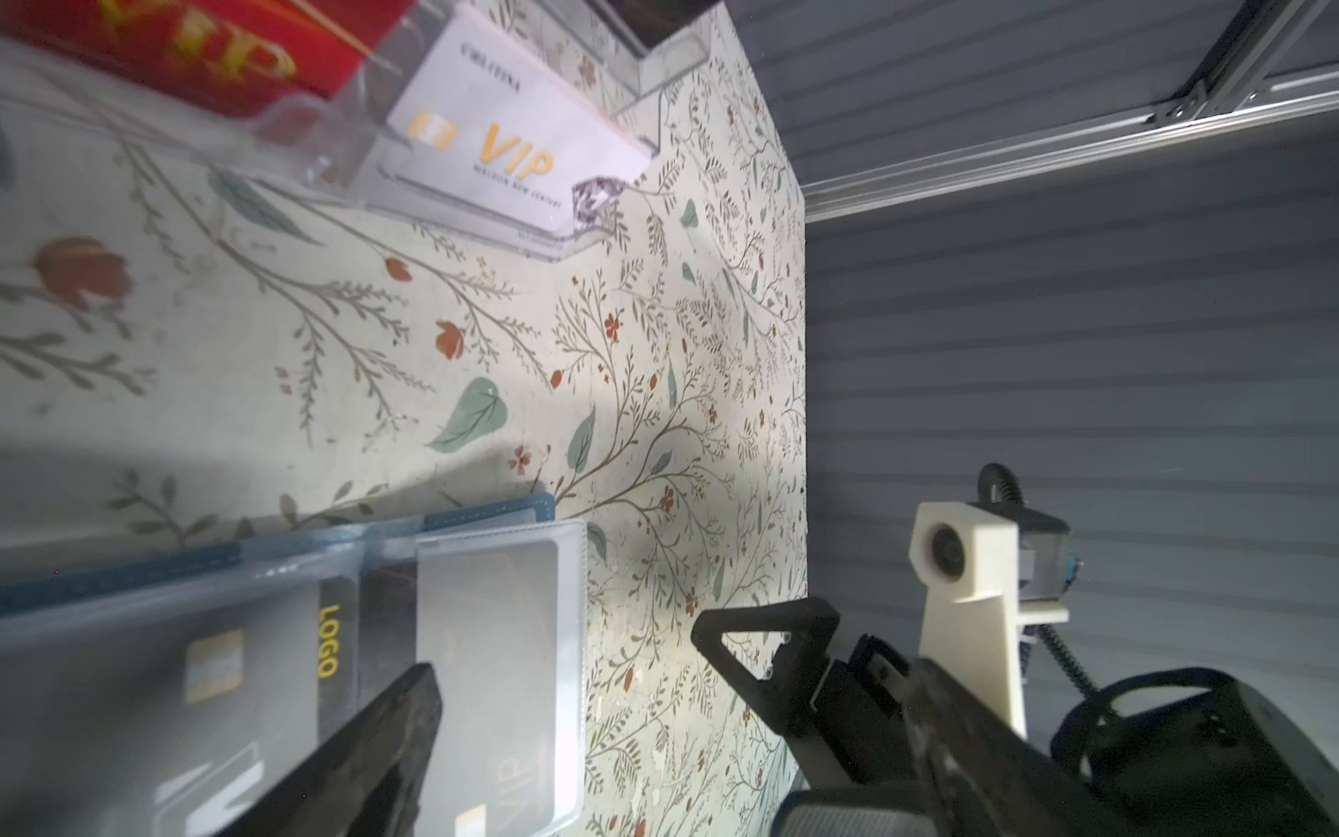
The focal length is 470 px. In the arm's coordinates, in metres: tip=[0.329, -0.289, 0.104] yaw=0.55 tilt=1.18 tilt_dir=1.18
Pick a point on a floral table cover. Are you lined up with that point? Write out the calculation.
Floral table cover: at (272, 361)
Where the gripper would land, going straight down: (419, 636)
Gap right in the image ≈ -0.032 m
Gap up in the image ≈ 0.065 m
Image right, in the arm's axes = (cos(yaw), sin(yaw)) = (cos(0.55), sin(0.55)) = (0.853, 0.523)
Image up, in the arm's axes = (-sin(yaw), cos(yaw)) = (-0.523, 0.853)
Move = gap right * image right + gap up * image up = -0.032 * (0.853, 0.523) + 0.065 * (-0.523, 0.853) = (-0.061, 0.039) m
Target = tip + move = (0.329, -0.289) + (-0.061, 0.039) = (0.268, -0.250) m
Length of the move = sqrt((-0.061)^2 + 0.039^2) = 0.072 m
Lined up (within 0.02 m)? 0.072 >= 0.02, so no
